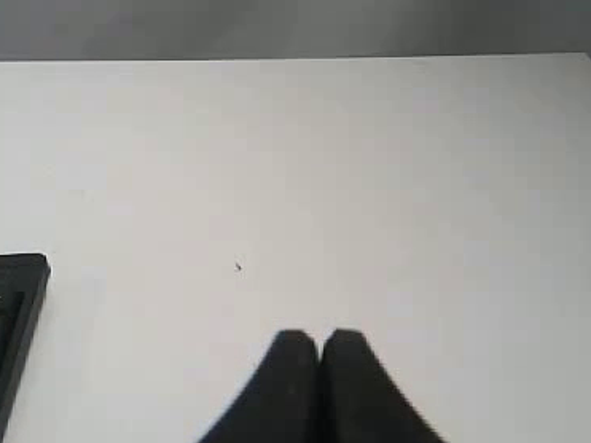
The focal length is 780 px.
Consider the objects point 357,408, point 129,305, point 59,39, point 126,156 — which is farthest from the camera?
point 59,39

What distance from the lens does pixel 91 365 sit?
0.374 metres

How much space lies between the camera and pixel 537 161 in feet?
1.741

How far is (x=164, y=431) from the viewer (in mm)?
342

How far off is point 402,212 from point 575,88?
0.241 m

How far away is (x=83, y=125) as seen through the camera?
0.572 meters

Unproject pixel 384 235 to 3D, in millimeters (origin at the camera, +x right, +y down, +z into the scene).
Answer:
(53, 8, 461)

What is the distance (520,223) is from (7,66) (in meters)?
0.437

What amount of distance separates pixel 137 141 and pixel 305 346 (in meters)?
0.464

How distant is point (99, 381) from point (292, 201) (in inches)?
6.87

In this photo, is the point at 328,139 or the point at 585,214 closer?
the point at 585,214

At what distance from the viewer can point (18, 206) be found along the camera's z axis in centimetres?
48.4

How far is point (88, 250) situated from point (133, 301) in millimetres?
55

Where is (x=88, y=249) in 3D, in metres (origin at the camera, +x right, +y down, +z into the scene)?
(-0.117, 0.016, 0.448)

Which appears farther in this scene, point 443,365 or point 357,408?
point 443,365

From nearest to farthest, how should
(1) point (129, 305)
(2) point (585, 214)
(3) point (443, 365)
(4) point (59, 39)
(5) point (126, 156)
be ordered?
(3) point (443, 365) → (1) point (129, 305) → (2) point (585, 214) → (5) point (126, 156) → (4) point (59, 39)

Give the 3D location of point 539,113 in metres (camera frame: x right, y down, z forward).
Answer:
(0.184, -0.081, 0.591)

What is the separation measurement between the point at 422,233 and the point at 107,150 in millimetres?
226

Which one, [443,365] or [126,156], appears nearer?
[443,365]

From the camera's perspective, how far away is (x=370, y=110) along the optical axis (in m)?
0.594

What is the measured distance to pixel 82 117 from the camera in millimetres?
581

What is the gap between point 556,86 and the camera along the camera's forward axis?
631 millimetres

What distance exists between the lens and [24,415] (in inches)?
13.76
